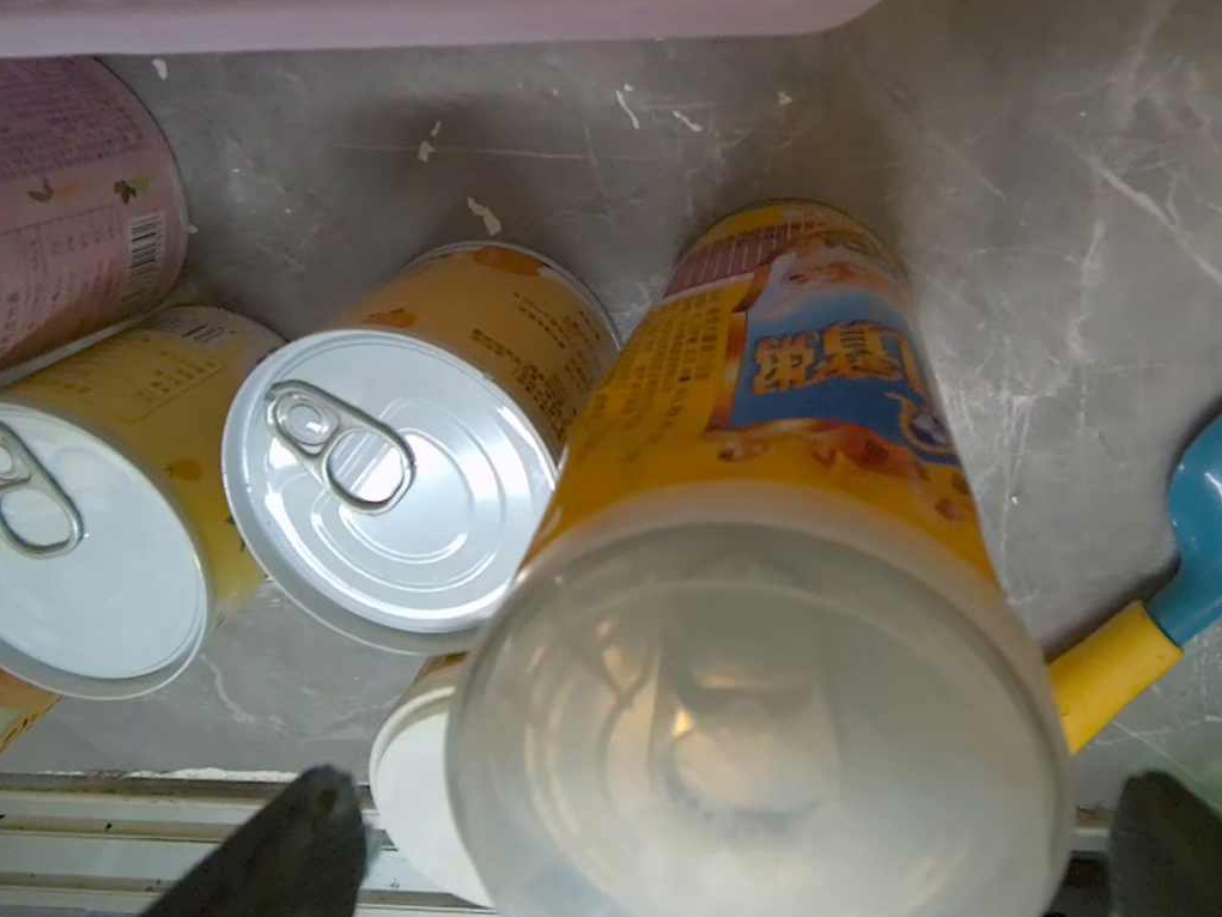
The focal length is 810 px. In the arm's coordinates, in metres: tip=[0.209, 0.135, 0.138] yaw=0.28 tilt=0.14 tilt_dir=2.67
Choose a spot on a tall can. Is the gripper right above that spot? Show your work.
Tall can: at (771, 748)
Spot straight below the gripper: (726, 813)
Gap right in the image: about 0.005 m
Gap up in the image: about 0.018 m
Image right, in the arm's axes = (cos(yaw), sin(yaw)) = (cos(0.28), sin(0.28)) = (0.961, 0.276)
Image up, in the arm's axes = (-sin(yaw), cos(yaw)) = (-0.276, 0.961)
Move = gap right * image right + gap up * image up = 0.005 * (0.961, 0.276) + 0.018 * (-0.276, 0.961) = (0.000, 0.019) m
Target = tip + move = (0.209, 0.135) + (0.000, 0.019) = (0.209, 0.154) m
Length of the move = sqrt(0.000^2 + 0.019^2) = 0.019 m
Lined up (within 0.02 m)? 0.019 < 0.02, so yes
